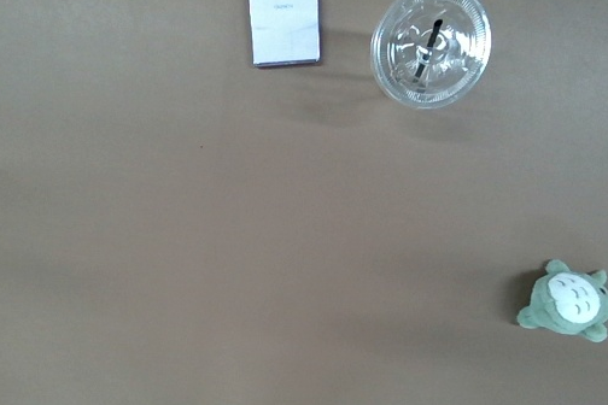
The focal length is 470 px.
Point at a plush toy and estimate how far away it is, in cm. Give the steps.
Pixel: (571, 303)
Opposite edges: (563, 332), (577, 273)
Apparent size = √((577 − 563)² + (332 − 273)²) = 61 px
Physical size ≈ 7.4 cm
Depth = focal length × physical size ÷ apparent size = 470 × 7.4 ÷ 61 = 57.0 cm
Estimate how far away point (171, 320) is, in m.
0.65
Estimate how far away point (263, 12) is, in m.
0.51
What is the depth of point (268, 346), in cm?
65.3
